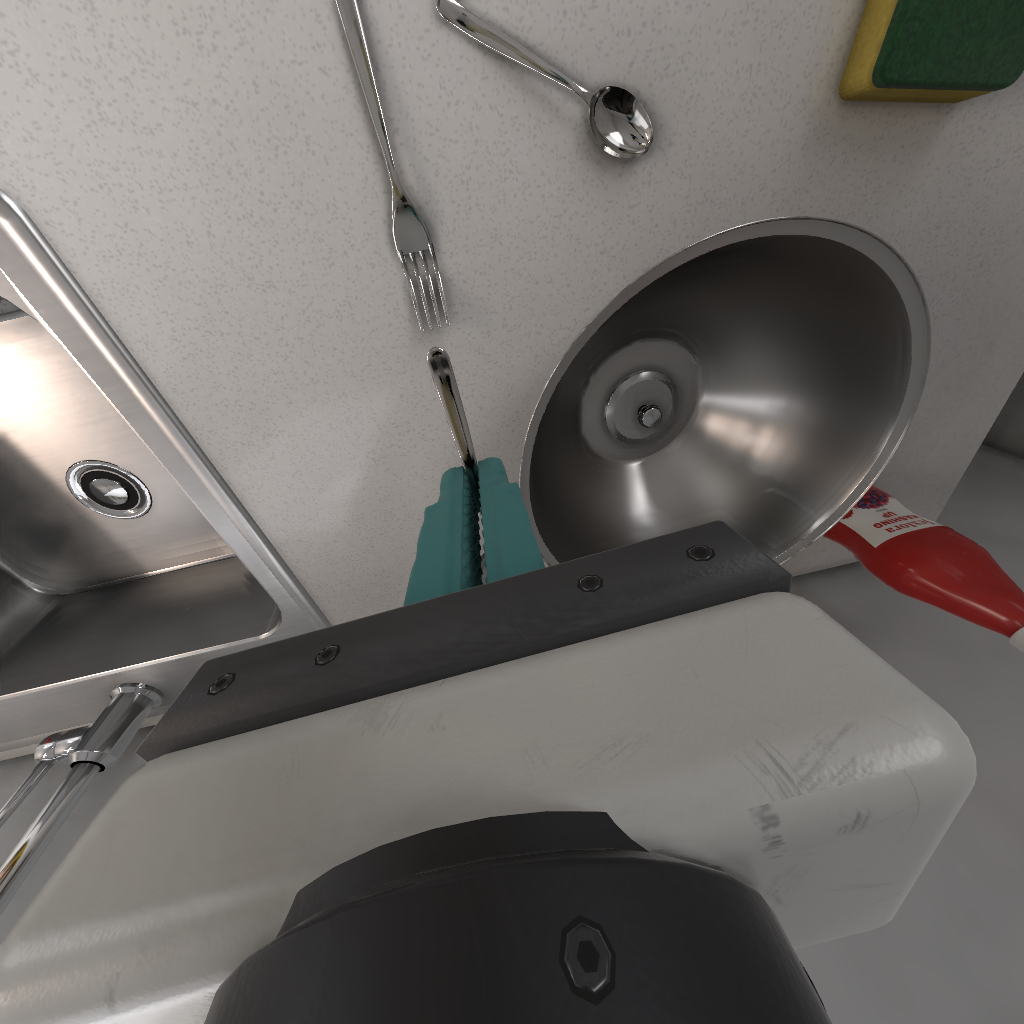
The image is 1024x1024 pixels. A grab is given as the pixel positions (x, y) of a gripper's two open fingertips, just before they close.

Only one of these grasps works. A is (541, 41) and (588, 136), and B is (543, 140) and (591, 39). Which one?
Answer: B

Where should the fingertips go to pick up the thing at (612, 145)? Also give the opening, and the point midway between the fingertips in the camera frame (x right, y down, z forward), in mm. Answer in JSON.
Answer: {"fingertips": [[555, 121], [579, 61]], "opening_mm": 28, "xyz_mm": [33, -251, 226]}

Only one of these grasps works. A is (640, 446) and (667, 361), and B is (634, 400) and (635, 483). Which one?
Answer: A

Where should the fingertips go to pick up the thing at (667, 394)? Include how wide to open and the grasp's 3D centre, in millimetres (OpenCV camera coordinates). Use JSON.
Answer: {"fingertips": [[607, 447], [676, 366]], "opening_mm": 90, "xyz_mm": [118, -95, 346]}

